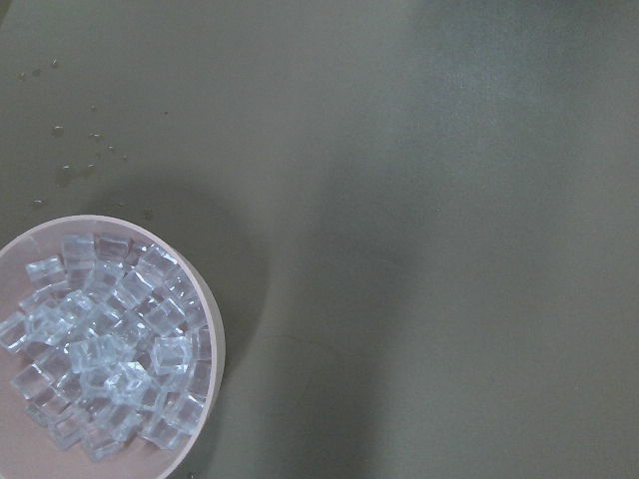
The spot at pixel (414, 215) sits 38.6 centimeters from the camera.
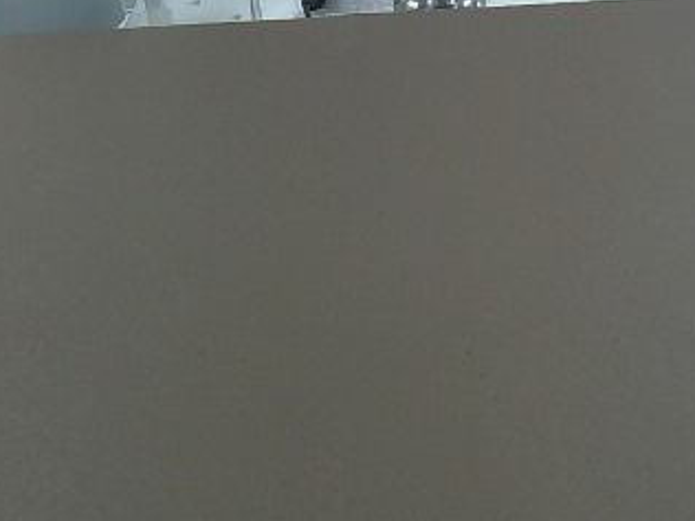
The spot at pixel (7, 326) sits 31.7 centimeters from the camera.
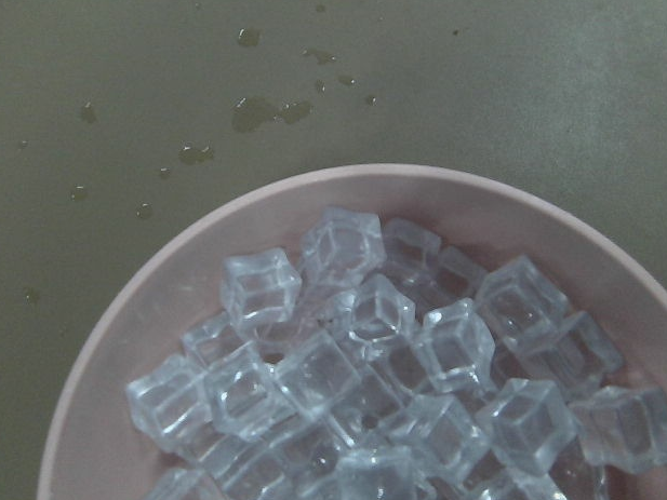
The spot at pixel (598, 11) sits 25.6 centimeters from the camera.
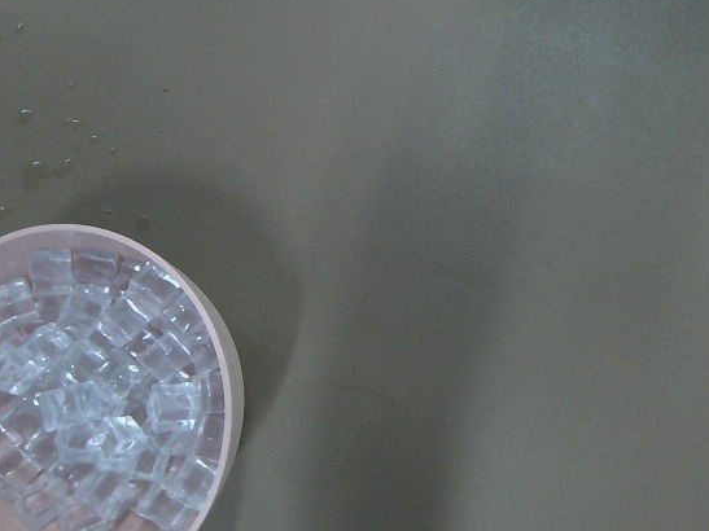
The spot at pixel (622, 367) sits 35.8 centimeters from the camera.
